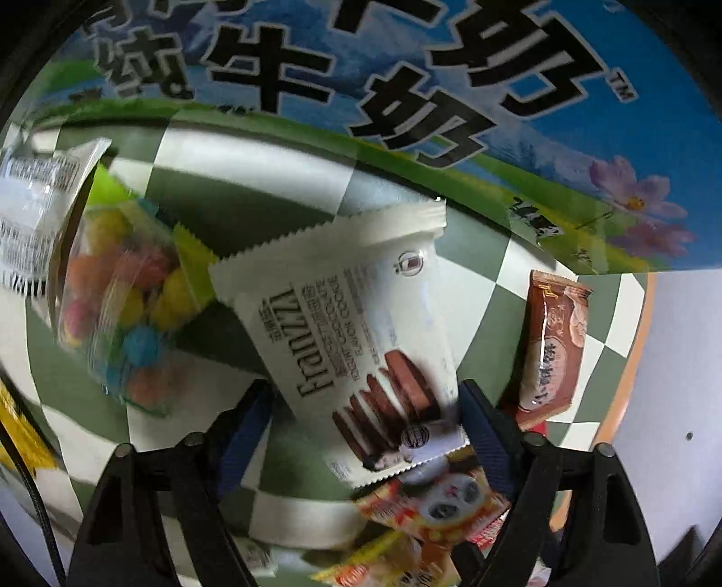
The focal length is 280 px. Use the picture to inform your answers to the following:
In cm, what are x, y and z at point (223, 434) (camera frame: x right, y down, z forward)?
(-4.4, 4.1, 7.3)

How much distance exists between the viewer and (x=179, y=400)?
9.2 cm

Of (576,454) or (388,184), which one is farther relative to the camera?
(388,184)

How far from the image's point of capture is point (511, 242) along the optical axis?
0.11m

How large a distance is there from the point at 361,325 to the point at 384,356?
0.01 metres

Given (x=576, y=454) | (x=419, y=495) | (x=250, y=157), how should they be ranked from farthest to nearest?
1. (x=419, y=495)
2. (x=250, y=157)
3. (x=576, y=454)

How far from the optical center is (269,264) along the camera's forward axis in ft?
0.23

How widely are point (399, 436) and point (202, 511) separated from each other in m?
0.07

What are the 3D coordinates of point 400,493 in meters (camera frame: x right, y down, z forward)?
(0.020, 0.095, 0.117)

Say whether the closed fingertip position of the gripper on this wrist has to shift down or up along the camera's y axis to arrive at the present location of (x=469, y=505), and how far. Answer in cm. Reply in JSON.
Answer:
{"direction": "down", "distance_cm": 6.3}

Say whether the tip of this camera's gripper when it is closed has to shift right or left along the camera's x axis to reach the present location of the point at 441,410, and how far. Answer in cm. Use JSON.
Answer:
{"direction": "right", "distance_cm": 2.9}

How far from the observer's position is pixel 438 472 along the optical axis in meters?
0.12

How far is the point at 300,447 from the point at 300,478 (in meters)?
0.02

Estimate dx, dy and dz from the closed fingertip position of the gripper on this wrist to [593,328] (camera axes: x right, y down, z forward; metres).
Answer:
(0.168, -0.019, 0.018)

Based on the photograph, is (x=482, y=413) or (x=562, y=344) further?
(x=562, y=344)

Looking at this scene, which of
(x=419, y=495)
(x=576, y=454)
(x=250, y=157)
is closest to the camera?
(x=576, y=454)

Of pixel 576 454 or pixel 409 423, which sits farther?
pixel 409 423

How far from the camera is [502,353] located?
12.2cm

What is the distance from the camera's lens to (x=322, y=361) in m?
0.08

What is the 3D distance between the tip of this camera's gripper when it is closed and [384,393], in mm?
45

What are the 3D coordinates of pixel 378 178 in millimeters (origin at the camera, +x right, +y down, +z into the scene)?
(6, -45, 91)

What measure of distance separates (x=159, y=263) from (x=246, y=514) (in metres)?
0.14

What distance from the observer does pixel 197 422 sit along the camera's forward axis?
9.5 cm

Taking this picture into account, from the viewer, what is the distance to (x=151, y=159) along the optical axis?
70 mm

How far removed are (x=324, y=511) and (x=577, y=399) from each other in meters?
0.20

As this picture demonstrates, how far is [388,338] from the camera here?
8.2 centimetres

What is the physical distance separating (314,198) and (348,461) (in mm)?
96
